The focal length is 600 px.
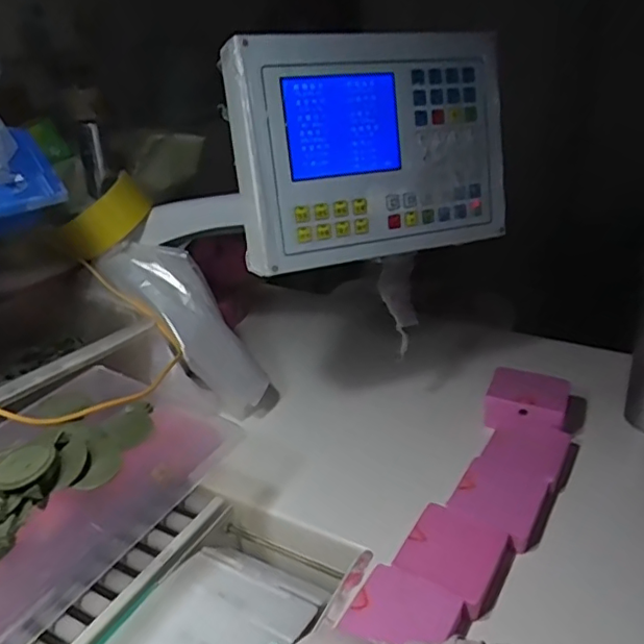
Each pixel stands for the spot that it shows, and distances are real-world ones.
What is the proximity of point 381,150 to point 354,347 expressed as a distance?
286 mm

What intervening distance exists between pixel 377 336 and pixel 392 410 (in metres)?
0.123

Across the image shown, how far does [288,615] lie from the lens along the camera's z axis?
433 millimetres

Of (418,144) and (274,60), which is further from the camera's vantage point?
(418,144)

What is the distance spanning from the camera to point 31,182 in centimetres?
50.4

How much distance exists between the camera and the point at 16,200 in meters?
0.483

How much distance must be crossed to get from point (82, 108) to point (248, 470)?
2.239ft

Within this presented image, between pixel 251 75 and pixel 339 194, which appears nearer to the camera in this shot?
pixel 251 75

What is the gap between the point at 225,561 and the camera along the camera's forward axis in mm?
486

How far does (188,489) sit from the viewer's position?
1.848ft

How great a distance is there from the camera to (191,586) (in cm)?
45.7

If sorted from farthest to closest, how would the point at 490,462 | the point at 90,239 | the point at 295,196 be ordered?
the point at 90,239 → the point at 490,462 → the point at 295,196

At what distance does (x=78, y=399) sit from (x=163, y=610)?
0.180m

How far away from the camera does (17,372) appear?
0.635 meters

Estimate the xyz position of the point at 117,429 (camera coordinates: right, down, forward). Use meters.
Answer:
(-0.155, 0.082, 0.455)

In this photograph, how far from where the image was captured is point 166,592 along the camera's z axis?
453mm

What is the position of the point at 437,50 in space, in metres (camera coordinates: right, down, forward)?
(0.104, -0.245, 0.542)

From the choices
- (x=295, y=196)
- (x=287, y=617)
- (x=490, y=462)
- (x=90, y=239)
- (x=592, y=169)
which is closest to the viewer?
(x=287, y=617)

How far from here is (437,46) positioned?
54.1cm

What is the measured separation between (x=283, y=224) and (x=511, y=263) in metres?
0.371

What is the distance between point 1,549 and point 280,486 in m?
0.265

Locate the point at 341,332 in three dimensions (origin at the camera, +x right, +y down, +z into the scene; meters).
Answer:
(0.025, 0.014, 0.784)

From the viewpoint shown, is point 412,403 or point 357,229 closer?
point 357,229
